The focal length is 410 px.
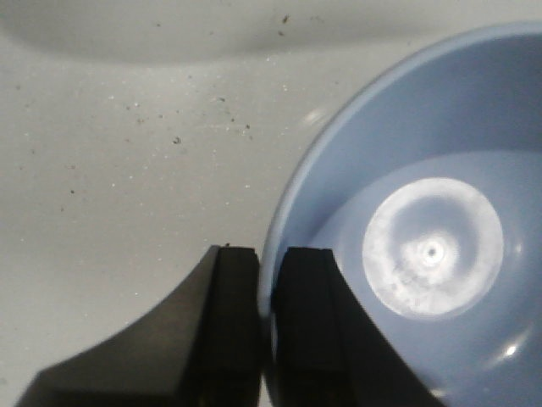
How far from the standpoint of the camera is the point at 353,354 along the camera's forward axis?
0.243ft

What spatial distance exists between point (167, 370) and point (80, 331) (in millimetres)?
110

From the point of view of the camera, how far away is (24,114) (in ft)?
0.484

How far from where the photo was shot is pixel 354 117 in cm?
10.2

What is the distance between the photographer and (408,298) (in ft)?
0.515

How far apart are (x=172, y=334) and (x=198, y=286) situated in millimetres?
18

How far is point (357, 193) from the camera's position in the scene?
0.481 ft

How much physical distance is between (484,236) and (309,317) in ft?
0.330

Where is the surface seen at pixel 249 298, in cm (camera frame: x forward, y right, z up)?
(9.1, -0.5, -2.5)

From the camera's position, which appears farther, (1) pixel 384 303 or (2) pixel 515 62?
(1) pixel 384 303

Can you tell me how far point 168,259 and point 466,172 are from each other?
11.2 centimetres

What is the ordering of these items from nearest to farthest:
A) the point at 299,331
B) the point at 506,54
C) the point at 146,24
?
1. the point at 299,331
2. the point at 506,54
3. the point at 146,24

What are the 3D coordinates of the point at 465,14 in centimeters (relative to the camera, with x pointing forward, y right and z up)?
(14.9, 6.9, 6.0)

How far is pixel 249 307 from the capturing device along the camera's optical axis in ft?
0.290

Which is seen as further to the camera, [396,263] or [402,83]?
[396,263]

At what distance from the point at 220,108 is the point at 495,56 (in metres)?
0.087

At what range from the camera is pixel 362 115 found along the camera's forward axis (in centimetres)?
10.4

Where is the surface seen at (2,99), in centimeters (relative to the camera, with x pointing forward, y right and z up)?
(14.7, -9.5, 3.0)

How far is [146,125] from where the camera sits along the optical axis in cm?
14.9

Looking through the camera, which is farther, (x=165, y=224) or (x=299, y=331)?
(x=165, y=224)

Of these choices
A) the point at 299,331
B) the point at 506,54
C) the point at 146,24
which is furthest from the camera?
the point at 146,24

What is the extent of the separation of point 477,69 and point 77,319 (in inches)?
6.08

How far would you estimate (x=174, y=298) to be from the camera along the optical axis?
0.088 metres
